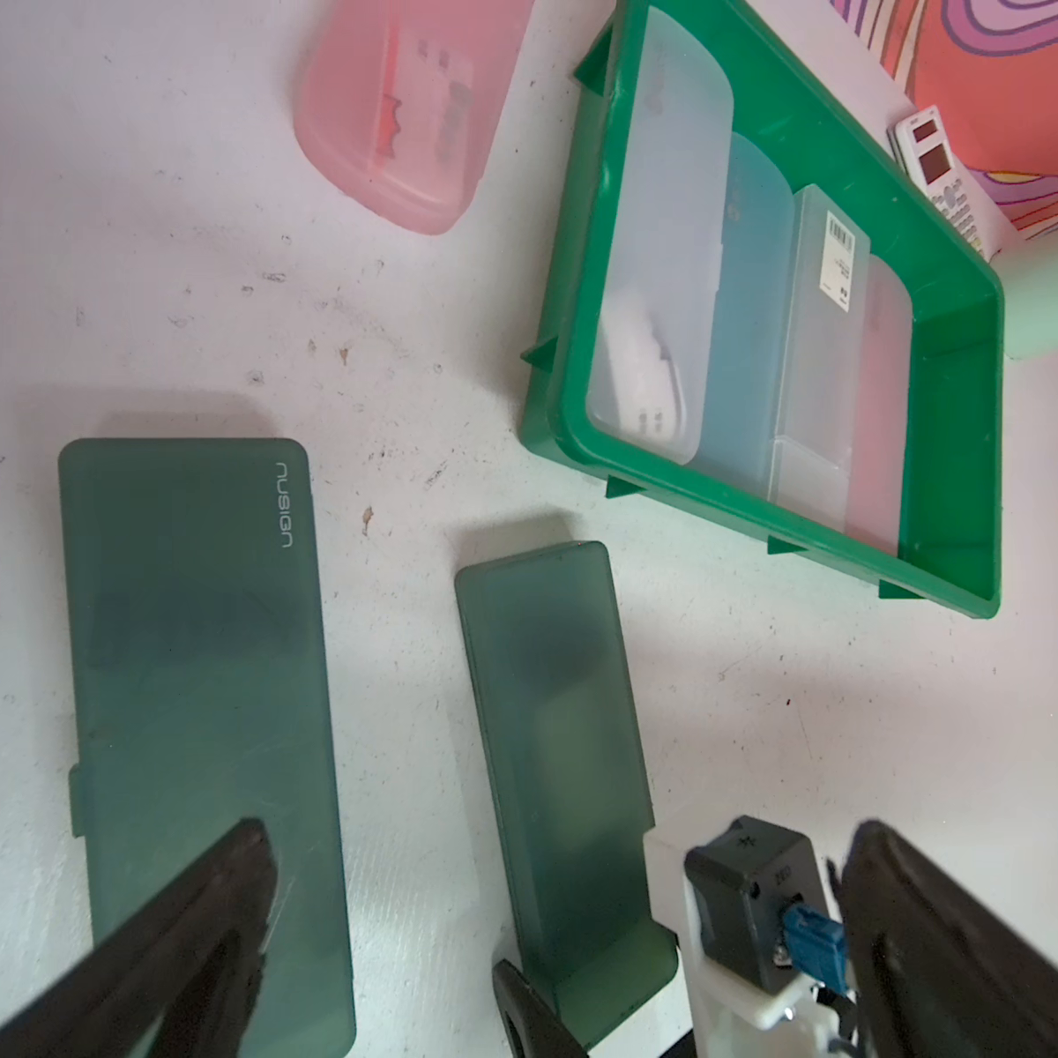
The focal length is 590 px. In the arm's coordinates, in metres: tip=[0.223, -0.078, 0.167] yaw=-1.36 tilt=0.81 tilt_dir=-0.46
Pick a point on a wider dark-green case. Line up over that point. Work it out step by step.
Wider dark-green case: pixel (201, 686)
Going straight down, the gripper lands at: (328, 711)
Offset right in the picture ~ -0.044 m
Offset up in the picture ~ 0.015 m
Picture right, in the arm's axes = (cos(yaw), sin(yaw)) = (cos(-1.36), sin(-1.36)) = (0.209, -0.978)
Picture up, in the arm's axes = (-sin(yaw), cos(yaw)) = (0.978, 0.209)
Move = offset right * picture right + offset up * picture up = -0.044 * (0.209, -0.978) + 0.015 * (0.978, 0.209) = (0.005, 0.046) m
New position = tip + move = (0.223, -0.078) + (0.005, 0.046) = (0.228, -0.032) m
Distance to move = sqrt(0.005**2 + 0.046**2) = 0.046 m
Already lined up (within 0.02 m)? 0.046 >= 0.02, so no
